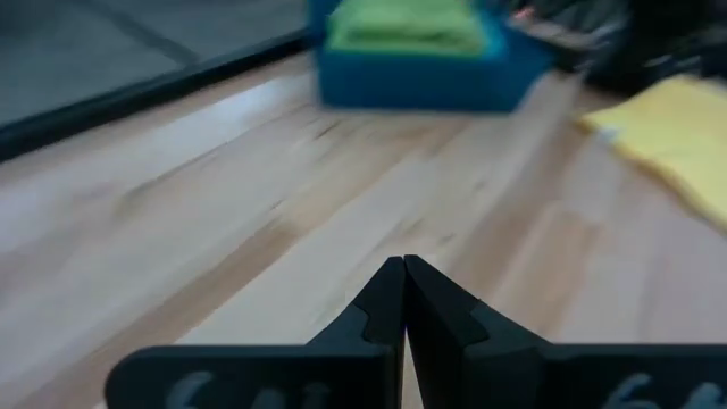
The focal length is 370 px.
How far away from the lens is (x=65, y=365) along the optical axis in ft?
0.630

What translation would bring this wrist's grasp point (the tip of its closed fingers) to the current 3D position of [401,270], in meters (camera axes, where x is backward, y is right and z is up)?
(0.017, -0.001, 0.003)

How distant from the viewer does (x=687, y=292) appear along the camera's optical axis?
272 millimetres

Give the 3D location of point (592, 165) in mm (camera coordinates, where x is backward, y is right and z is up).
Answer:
(-378, 233, 45)

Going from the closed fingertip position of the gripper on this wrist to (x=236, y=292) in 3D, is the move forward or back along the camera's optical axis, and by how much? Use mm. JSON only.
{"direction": "forward", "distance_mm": 123}

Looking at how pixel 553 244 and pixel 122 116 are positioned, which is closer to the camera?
pixel 553 244

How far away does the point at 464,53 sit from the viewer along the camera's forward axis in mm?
369

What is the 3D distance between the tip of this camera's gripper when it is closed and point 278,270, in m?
0.156

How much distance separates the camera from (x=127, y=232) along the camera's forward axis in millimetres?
255

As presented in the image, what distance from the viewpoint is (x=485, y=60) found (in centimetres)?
37.4

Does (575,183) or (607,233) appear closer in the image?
(607,233)

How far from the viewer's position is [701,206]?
0.345m

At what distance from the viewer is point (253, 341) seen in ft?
0.696

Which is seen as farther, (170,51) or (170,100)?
(170,51)

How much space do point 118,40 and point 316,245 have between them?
2.618 meters

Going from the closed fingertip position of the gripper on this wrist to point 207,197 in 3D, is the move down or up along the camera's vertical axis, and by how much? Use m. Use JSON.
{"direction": "up", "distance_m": 0.028}

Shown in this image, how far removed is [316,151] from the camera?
343mm

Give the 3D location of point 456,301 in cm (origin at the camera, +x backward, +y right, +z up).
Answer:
(-7.4, 1.8, -1.9)

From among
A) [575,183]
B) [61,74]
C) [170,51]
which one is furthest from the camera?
[170,51]

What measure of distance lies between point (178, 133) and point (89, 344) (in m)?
0.202

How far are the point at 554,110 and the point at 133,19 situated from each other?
287.2 centimetres

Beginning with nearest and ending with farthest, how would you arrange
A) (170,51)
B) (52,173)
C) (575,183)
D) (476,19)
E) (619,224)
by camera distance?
(52,173)
(619,224)
(575,183)
(476,19)
(170,51)

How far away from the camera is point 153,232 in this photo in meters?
0.259

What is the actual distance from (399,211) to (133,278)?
192 mm

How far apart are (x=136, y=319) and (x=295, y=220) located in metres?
0.119

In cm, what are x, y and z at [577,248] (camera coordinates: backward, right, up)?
(-29.2, 16.8, -3.1)

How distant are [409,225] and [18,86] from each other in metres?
2.320
